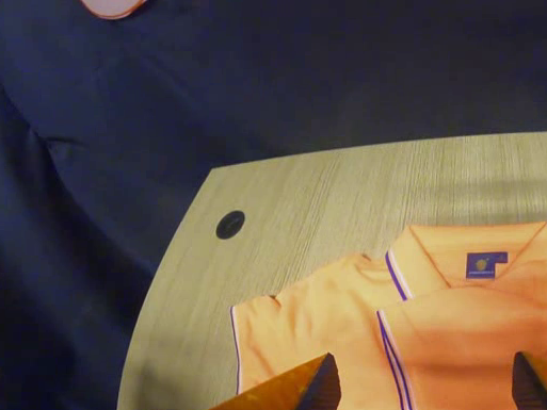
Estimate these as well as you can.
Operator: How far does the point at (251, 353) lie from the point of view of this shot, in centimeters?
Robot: 34.4 centimeters
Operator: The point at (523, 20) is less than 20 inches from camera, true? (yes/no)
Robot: Yes
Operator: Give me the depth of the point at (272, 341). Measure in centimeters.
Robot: 34.1 centimeters
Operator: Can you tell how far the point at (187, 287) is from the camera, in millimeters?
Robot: 483 millimeters
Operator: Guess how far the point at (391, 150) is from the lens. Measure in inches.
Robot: 17.8 inches
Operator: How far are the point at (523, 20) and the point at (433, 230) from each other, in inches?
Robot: 10.4 inches
